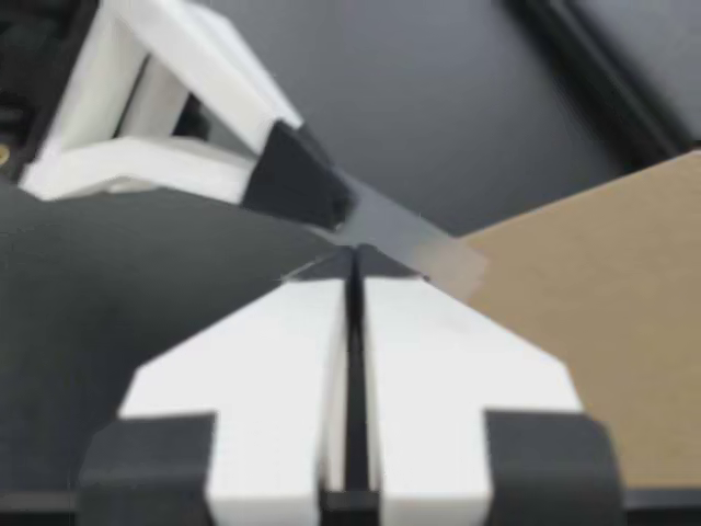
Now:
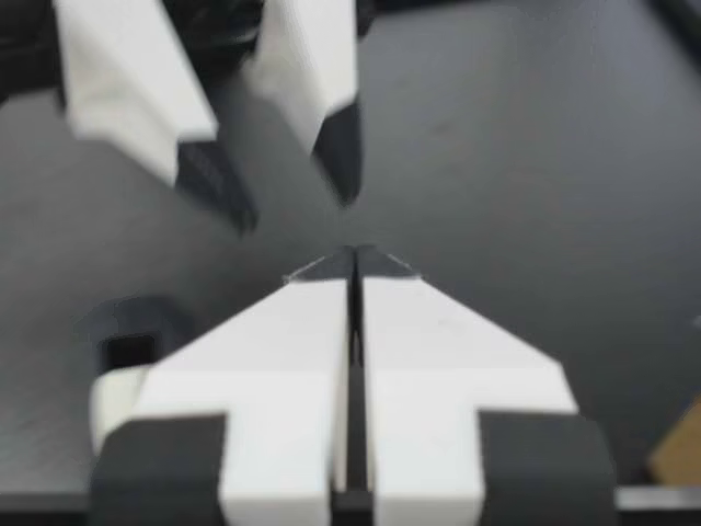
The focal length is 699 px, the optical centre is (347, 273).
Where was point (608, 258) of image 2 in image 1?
[372, 161]
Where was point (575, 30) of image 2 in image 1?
out of view
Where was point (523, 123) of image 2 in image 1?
[280, 21]
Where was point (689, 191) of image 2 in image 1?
[454, 79]
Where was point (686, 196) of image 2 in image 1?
[450, 85]
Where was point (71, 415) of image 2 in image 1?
out of view
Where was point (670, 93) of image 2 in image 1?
out of view
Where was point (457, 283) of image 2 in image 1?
[211, 210]
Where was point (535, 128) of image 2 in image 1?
[293, 26]
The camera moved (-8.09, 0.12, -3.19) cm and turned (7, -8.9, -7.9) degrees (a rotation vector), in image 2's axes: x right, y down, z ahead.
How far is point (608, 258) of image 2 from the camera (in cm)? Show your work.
Same point in image 1: (372, 161)
Lens distortion: small
With the camera's turn undone = (372, 161) rotated by (-7, 8.9, 7.9) degrees = (491, 258)
Shift in x = 491 − 608 = -117 px
Pixels from centre = 491 − 347 = 144 px
Depth = (focal length × move right − pixels from centre × move ahead) ÷ shift = (699 × (-8.09) − 144 × (-3.19)) ÷ (-117) = (-5654.91 − (-459.36)) ÷ (-117) = -5195.55 ÷ (-117) = 44.4 cm
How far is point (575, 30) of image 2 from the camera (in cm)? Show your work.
Same point in image 1: out of view, so can't triangulate
Depth by eye ≈ 58.4 cm
